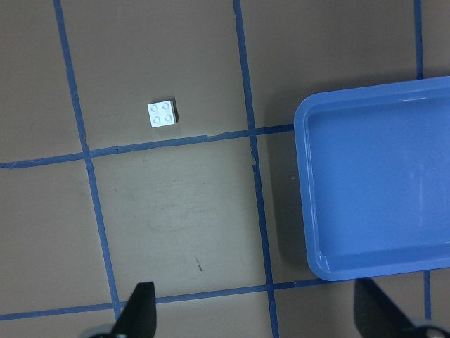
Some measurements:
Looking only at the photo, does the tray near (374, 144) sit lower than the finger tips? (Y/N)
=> N
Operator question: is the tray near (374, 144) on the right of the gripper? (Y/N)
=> Y
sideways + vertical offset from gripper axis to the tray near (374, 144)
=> right by 19.5 centimeters; up by 6.0 centimeters
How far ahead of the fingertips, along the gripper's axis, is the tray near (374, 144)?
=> 31.5 centimeters
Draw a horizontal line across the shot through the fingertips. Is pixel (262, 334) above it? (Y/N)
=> N
